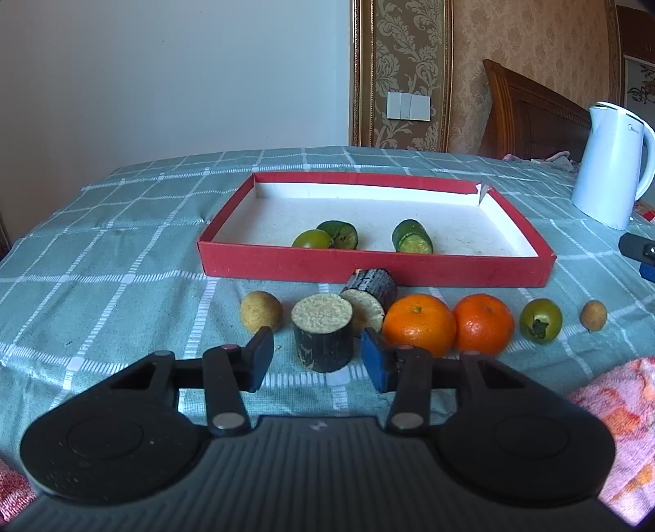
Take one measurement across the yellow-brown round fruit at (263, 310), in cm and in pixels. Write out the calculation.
Actual size ≈ 2.8 cm
Opposite edges: (239, 313), (283, 309)
Size in the image = √((283 - 239)² + (313 - 309)²) = 44 px
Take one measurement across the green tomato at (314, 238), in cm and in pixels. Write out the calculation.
Actual size ≈ 2.9 cm
Opposite edges: (296, 237), (333, 239)
Size in the image = √((333 - 296)² + (239 - 237)²) = 37 px
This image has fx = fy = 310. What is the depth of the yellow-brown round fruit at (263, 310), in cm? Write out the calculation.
Depth = focal length × actual size / size in the image = 310 × 2.8 / 44 = 19.7 cm
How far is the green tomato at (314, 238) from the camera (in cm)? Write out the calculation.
Depth = focal length × actual size / size in the image = 310 × 2.9 / 37 = 24.3 cm
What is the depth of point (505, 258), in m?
0.213
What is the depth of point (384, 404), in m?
0.149
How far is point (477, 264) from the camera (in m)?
0.217
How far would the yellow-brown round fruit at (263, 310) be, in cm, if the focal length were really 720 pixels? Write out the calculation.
Depth = focal length × actual size / size in the image = 720 × 2.8 / 44 = 45.8 cm
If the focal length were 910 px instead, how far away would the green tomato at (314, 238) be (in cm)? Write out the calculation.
Depth = focal length × actual size / size in the image = 910 × 2.9 / 37 = 71.3 cm
